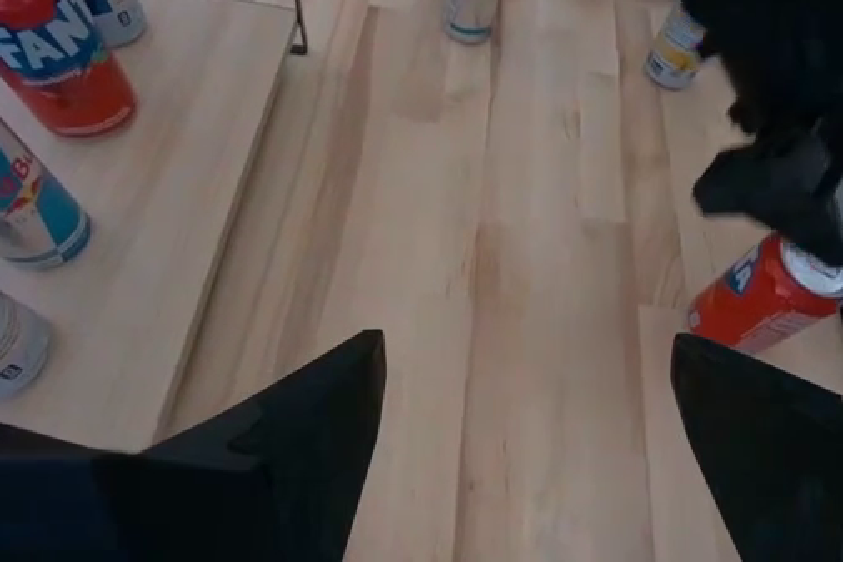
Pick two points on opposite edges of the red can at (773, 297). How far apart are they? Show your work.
Actual size ≈ 6.4 cm
Opposite edges: (740, 258), (801, 331)
Size in the image = √((801 - 740)² + (331 - 258)²) = 95 px
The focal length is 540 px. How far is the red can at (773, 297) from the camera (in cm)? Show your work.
Distance from the camera = focal length × actual size / size in the image = 540 × 6.4 / 95 = 36.4 cm
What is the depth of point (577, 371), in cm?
42.1
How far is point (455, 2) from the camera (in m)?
0.535
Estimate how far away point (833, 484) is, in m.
0.066
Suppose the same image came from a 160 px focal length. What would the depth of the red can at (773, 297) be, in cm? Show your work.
Distance from the camera = focal length × actual size / size in the image = 160 × 6.4 / 95 = 10.8 cm
